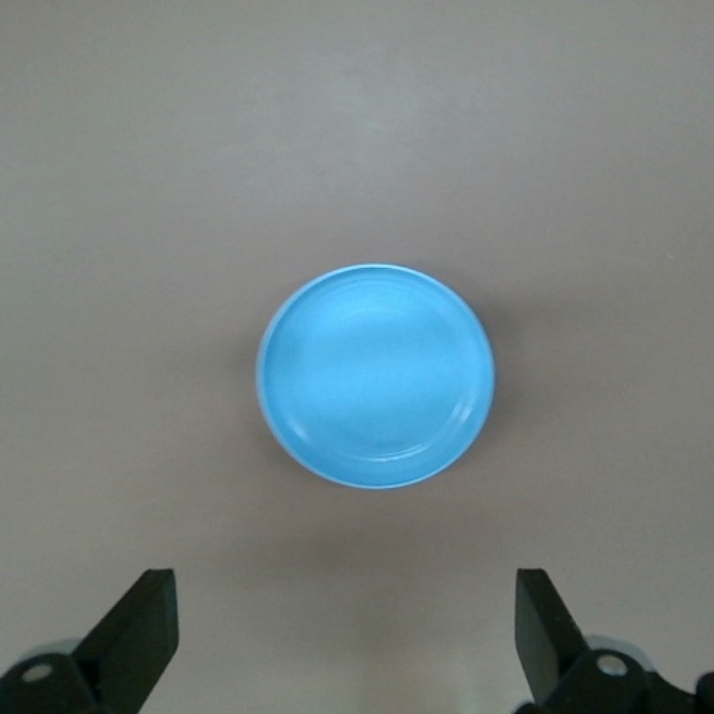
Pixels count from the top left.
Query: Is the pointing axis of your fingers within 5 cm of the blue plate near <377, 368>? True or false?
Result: True
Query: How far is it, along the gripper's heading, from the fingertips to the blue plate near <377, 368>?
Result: About 34.0 cm
